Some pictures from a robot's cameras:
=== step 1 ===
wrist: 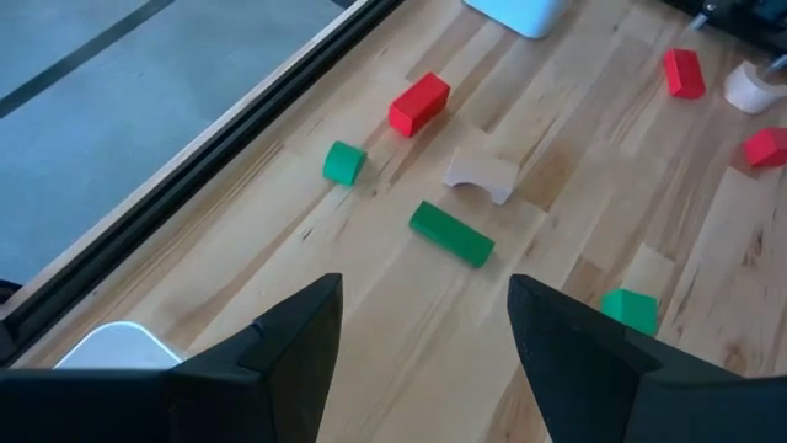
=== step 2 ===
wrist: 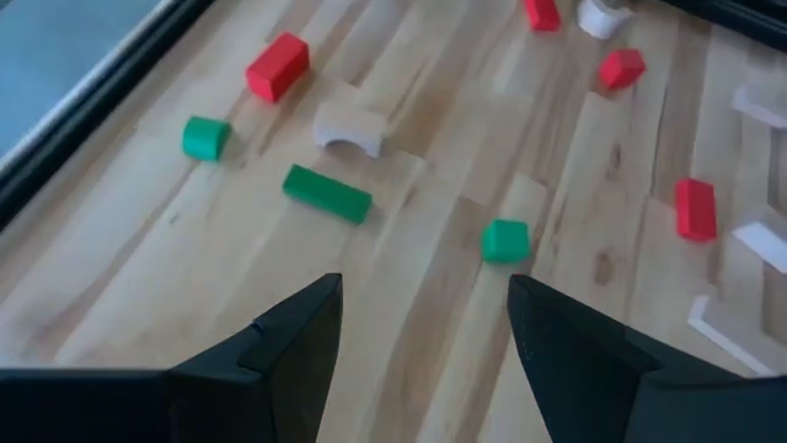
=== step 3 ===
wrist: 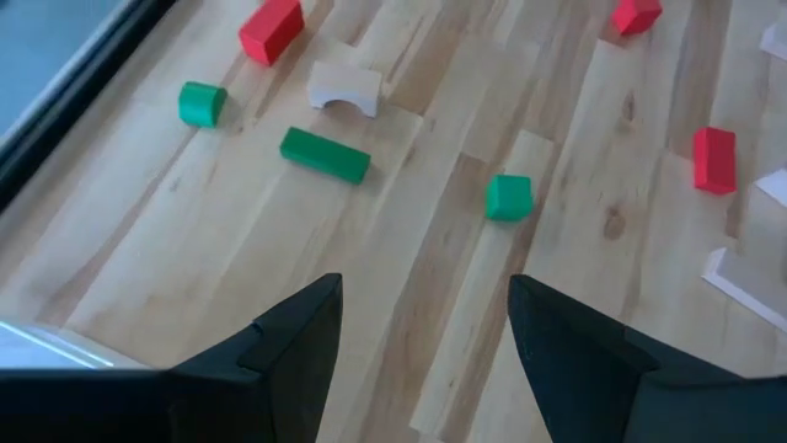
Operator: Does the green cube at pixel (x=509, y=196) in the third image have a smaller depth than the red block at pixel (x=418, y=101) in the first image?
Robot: yes
